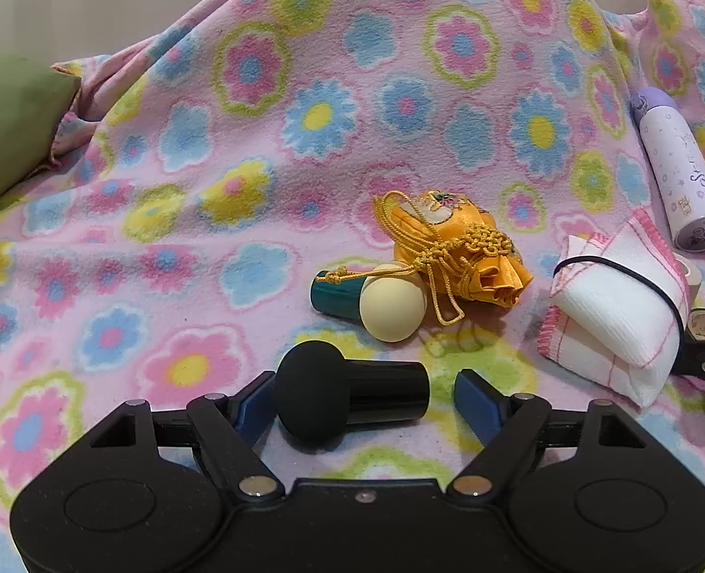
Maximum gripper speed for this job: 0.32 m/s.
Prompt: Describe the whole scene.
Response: A pink blanket with blue, yellow and pink flowers is spread out, with a green cushion at the left edge. On it lie a shiny orange drawstring pouch, a teal and cream round-ended object, a folded white cloth held by a black band, and a white bottle-like item with a purple cap. The black gripper is at the bottom, with a black round-headed object between its blue-padded fingers.

Prompt: Check: the point at [615, 132] nearer than 10 cm to camera?
Response: no

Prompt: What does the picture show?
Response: A black gripper reaches toward a black round-headed object on a floral pink blanket, with an orange pouch and other small items nearby.

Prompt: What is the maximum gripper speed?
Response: 0.32 m/s

